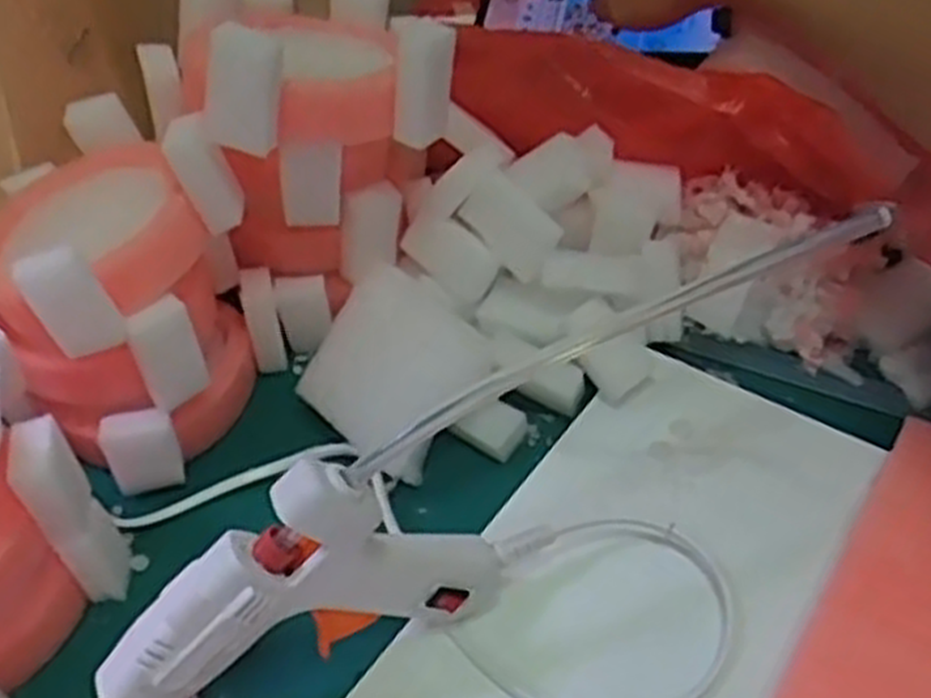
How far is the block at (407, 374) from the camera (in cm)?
46.1
